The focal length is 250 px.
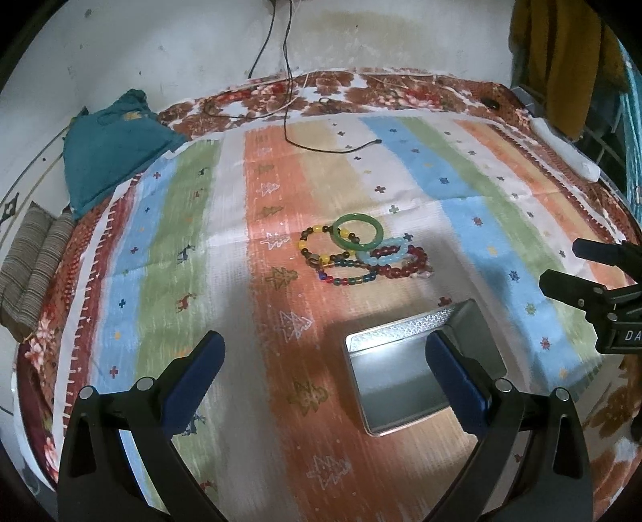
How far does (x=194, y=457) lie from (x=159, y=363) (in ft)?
0.409

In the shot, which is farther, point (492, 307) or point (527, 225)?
point (527, 225)

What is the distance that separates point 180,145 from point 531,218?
89.3cm

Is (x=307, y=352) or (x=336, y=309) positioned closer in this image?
(x=307, y=352)

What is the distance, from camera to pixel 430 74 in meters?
0.780

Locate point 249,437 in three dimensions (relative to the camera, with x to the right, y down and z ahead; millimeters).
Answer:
(-76, 172, 194)

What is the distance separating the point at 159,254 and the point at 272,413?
0.994 ft

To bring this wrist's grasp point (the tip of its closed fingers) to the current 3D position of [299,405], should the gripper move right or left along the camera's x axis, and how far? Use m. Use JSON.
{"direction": "left", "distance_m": 0.025}

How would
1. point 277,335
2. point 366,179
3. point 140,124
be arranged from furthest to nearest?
point 140,124 > point 366,179 > point 277,335

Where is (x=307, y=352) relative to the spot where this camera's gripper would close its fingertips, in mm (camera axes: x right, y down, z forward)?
(-19, 59, 121)

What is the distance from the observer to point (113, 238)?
36.8cm

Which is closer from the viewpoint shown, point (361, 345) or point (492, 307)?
point (361, 345)

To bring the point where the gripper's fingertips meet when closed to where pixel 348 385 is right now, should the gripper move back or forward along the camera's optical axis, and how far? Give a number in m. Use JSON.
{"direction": "forward", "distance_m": 0.101}

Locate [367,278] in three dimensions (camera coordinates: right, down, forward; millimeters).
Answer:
(54, 17, 311)

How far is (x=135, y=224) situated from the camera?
15.36 inches

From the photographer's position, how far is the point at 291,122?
58.9cm

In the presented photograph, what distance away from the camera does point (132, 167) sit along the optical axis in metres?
0.486

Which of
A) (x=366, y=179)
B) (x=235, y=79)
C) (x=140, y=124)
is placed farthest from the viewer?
(x=235, y=79)

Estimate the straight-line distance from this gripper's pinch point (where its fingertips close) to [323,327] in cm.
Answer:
14.4

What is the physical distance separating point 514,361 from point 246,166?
0.570 meters

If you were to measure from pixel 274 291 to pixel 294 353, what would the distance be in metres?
0.083

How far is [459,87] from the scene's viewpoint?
29.93 inches

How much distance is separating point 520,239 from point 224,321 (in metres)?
0.497

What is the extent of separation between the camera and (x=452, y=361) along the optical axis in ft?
0.272

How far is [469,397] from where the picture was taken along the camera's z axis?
0.214ft

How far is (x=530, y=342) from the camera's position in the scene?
235 millimetres

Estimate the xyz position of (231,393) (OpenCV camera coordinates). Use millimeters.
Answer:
(-99, 136, 222)
